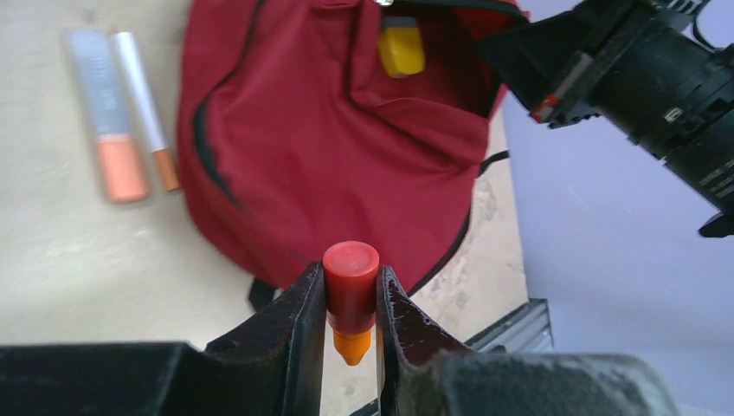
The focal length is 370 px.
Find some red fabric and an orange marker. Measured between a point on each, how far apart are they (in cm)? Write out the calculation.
Red fabric: at (347, 146), depth ~ 33.1 cm
Orange marker: at (350, 256), depth ~ 12.7 cm
Gap across the image ~ 7.2 cm
Depth gap = 33.1 - 12.7 = 20.4 cm
Distance = sqrt(gap across the image**2 + depth gap**2) = sqrt(7.2**2 + 20.4**2) = 21.6 cm
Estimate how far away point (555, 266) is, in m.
0.719
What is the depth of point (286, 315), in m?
0.091
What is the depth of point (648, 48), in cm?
20.8
